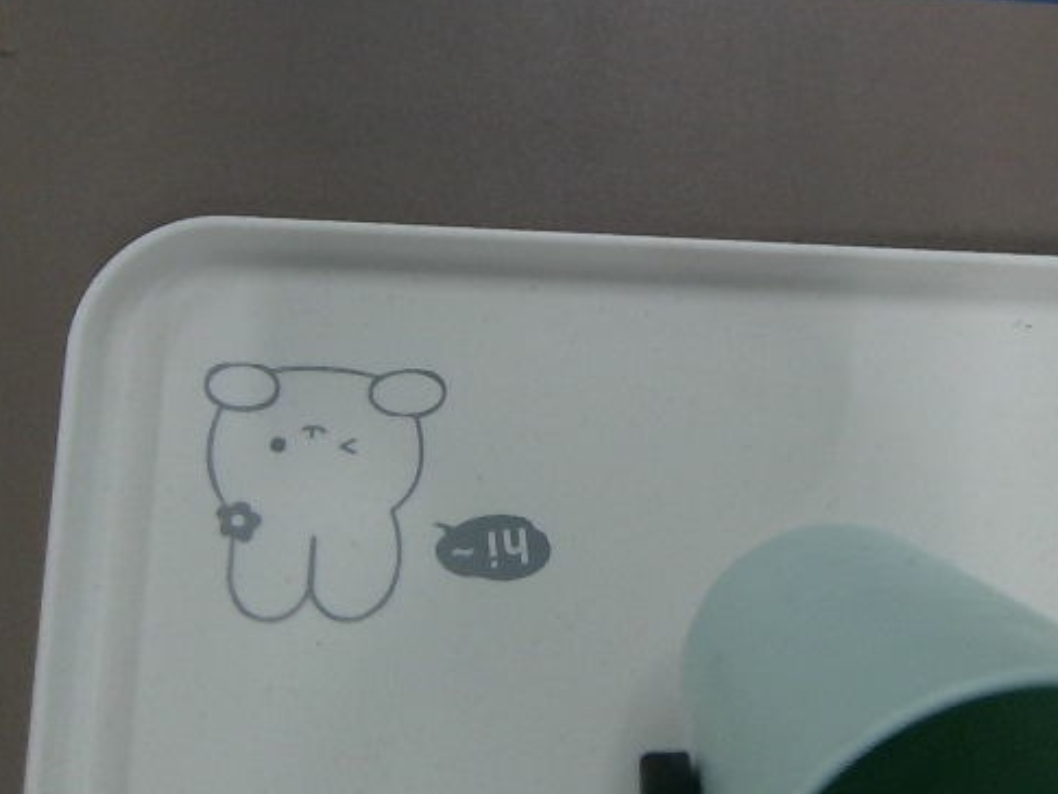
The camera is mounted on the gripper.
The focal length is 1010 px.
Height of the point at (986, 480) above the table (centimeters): 0.0
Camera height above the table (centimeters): 26.6
